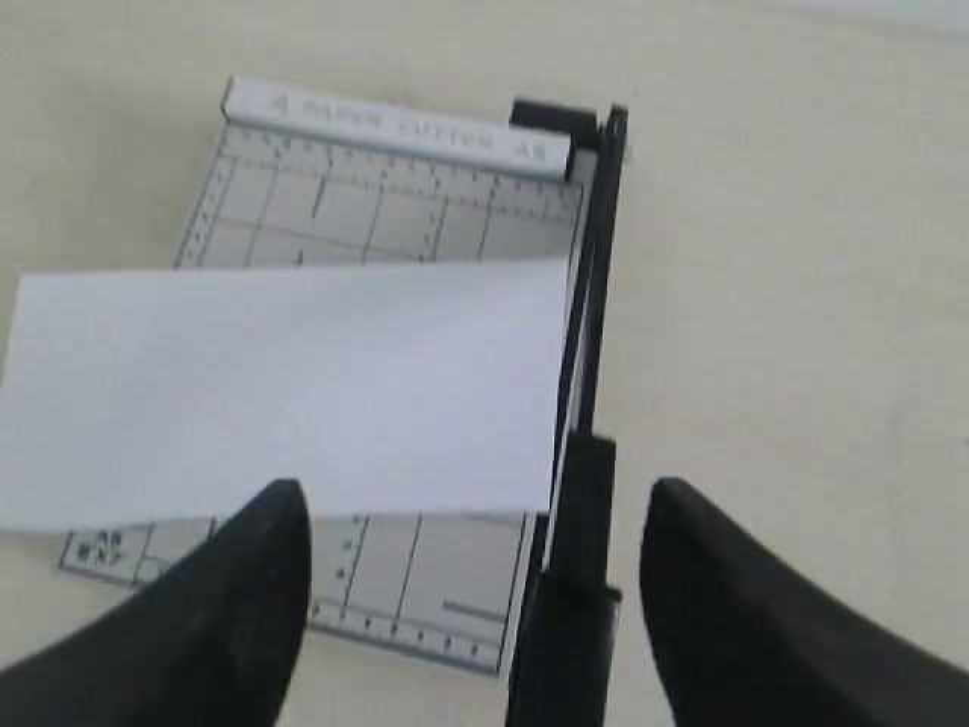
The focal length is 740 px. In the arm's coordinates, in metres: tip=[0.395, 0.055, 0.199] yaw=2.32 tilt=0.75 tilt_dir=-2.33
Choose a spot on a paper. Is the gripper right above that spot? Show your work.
Paper: pixel (395, 386)
Where the gripper would land: (496, 592)
Gap right in the picture ≈ -0.041 m
Gap up in the picture ≈ 0.079 m
Picture right, in the arm's axes = (cos(yaw), sin(yaw)) = (cos(2.32), sin(2.32)) = (-0.681, 0.732)
Picture up, in the arm's axes = (-sin(yaw), cos(yaw)) = (-0.732, -0.681)
Move = gap right × picture right + gap up × picture up = -0.041 × (-0.681, 0.732) + 0.079 × (-0.732, -0.681) = (-0.030, -0.084) m
Goal = tip + move = (0.395, 0.055) + (-0.030, -0.084) = (0.365, -0.029) m
Distance to move = √((-0.030)² + (-0.084)²) = 0.089 m
Lined up (within 0.02 m)? 0.089 ≥ 0.02, so no
